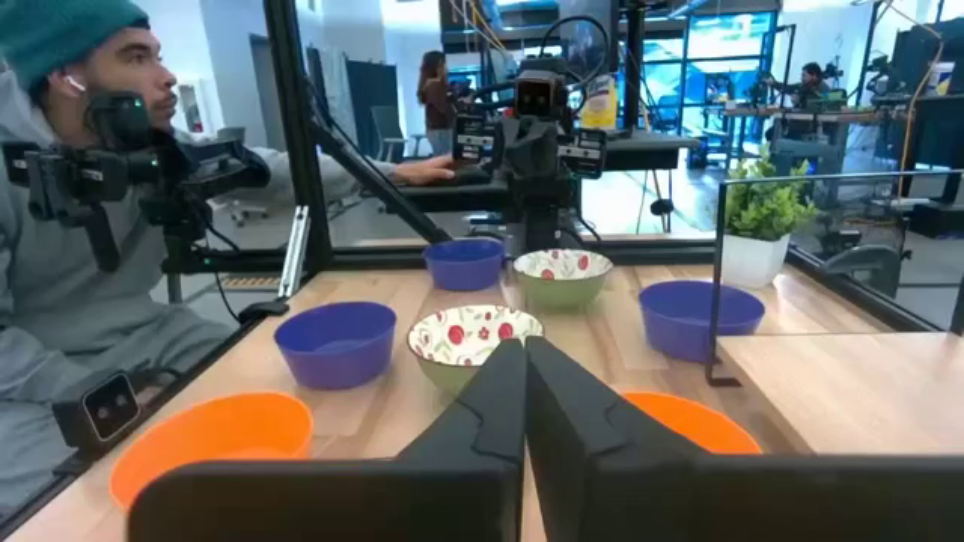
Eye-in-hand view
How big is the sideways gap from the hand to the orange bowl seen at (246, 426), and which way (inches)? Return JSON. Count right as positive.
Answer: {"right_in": -7.2}
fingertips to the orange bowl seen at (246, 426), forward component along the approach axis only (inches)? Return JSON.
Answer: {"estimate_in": 8.0}
